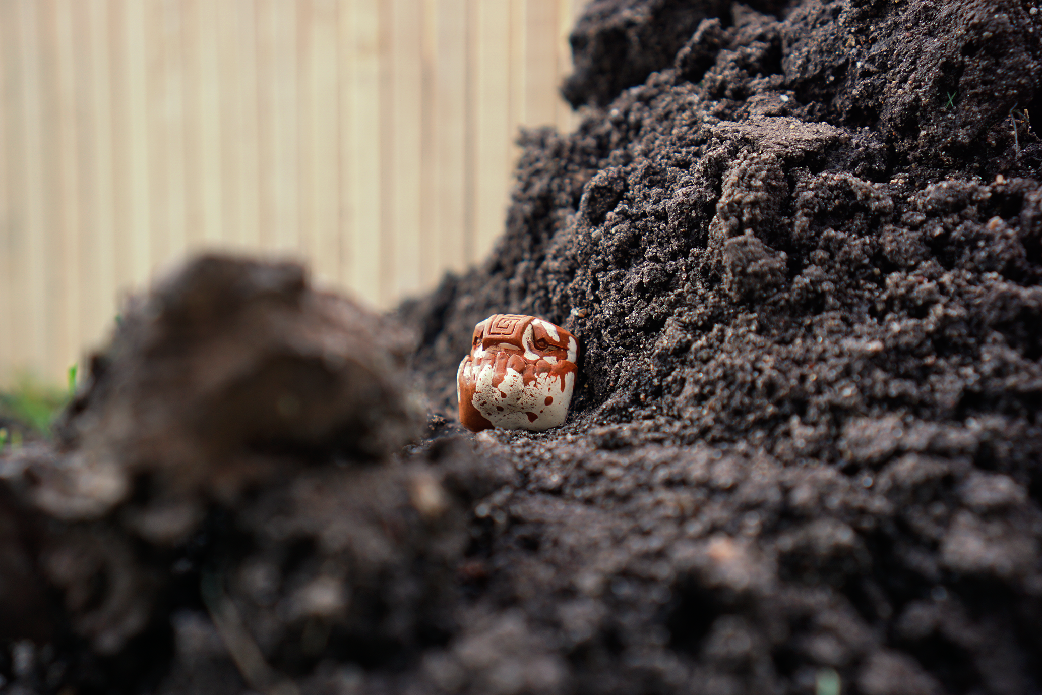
Input: Could you tell me the width of the small clay skull figurine at (517, 374)?
Output: 4.1 cm
Input: How far does the small clay skull figurine at (517, 374) lie from the point of view of this shot?
Output: 24.2 cm
